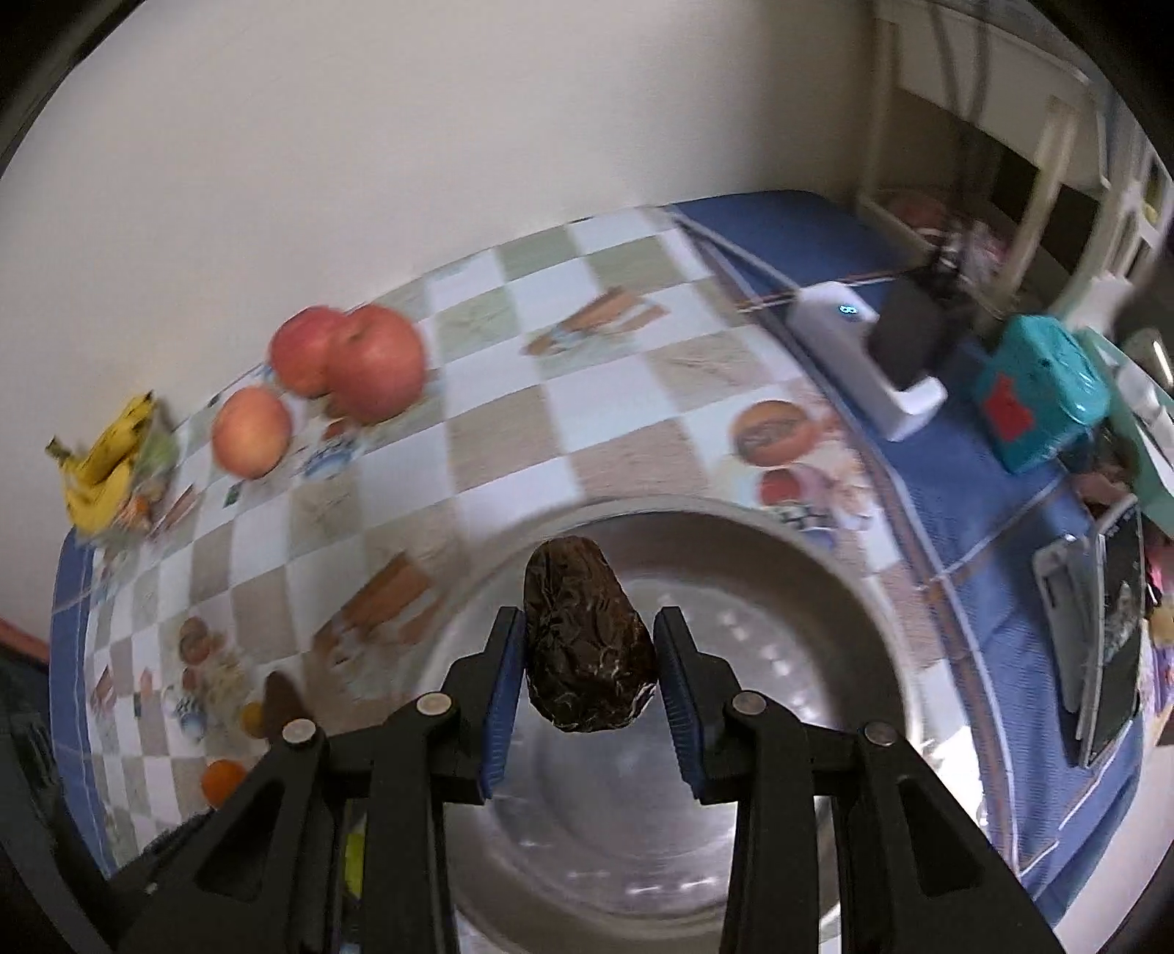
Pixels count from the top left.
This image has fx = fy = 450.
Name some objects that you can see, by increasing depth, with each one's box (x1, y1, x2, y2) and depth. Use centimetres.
- black power adapter: [867, 265, 976, 391]; 16.2 cm
- round metal tray: [414, 498, 921, 954]; 16.7 cm
- white power strip: [787, 283, 947, 441]; 23.7 cm
- red apple: [327, 305, 427, 425]; 24.8 cm
- red apple: [211, 386, 292, 479]; 26.0 cm
- red apple: [269, 306, 346, 398]; 27.8 cm

